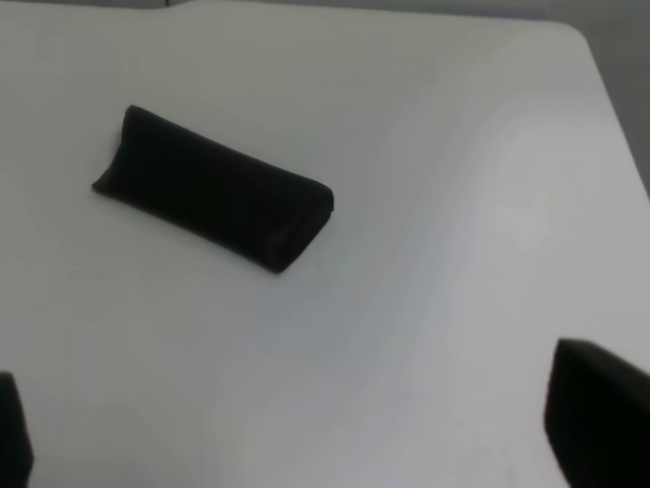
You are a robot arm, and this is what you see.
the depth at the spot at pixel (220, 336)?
The depth is 37.1cm.
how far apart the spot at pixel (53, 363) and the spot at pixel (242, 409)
My estimate is 11.2cm.
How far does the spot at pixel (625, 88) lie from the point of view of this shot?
71.9cm or so.
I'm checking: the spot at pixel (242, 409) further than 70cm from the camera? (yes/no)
No.
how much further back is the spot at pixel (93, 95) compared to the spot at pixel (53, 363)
About 13.1cm further away.
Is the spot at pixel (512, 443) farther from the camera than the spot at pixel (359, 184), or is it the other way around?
The farther one is the spot at pixel (359, 184).
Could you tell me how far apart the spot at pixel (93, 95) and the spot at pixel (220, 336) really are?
It's about 24.0cm.
